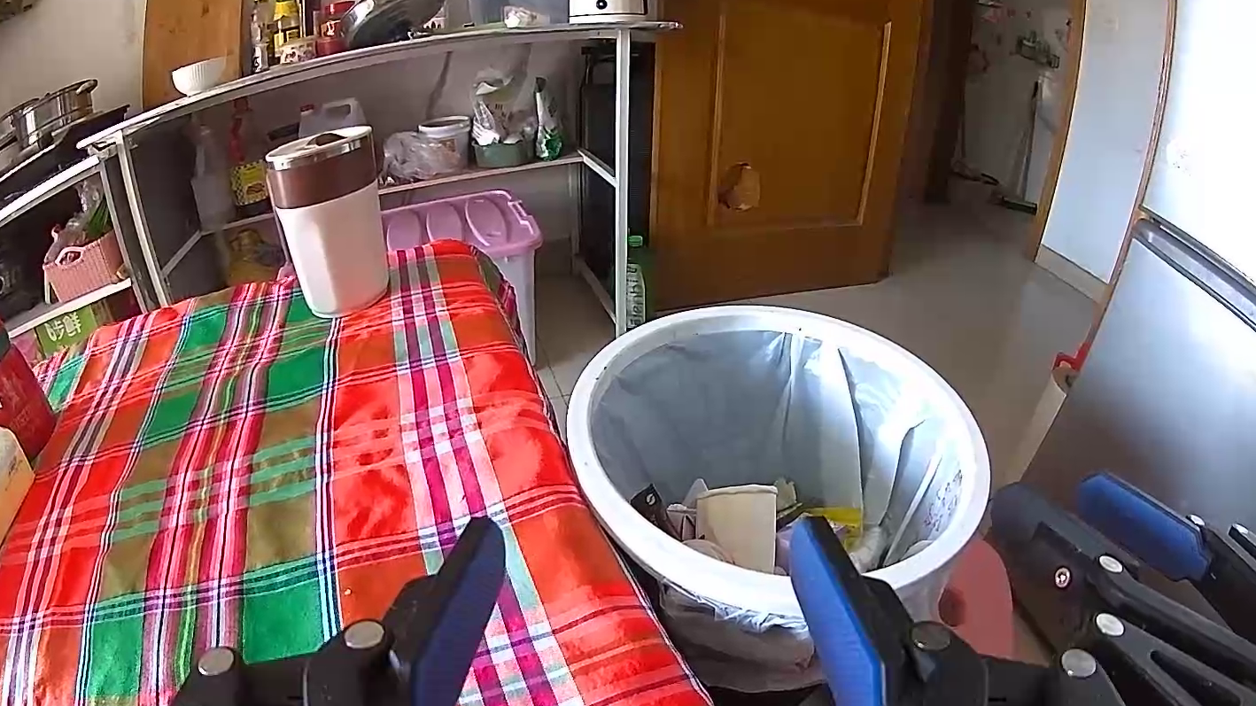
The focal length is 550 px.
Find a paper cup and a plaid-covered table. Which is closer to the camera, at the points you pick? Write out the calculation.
Paper cup: pixel (740, 523), depth ≈ 30.4 cm
Plaid-covered table: pixel (235, 449), depth ≈ 25.3 cm
Depths: 25.3 < 30.4
Closer: plaid-covered table
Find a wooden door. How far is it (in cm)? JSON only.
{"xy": [784, 41], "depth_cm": 107.2}
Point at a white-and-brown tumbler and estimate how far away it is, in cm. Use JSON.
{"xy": [329, 217], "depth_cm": 32.9}
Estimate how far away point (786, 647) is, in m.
0.222
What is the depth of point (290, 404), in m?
0.289
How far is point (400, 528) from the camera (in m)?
0.226
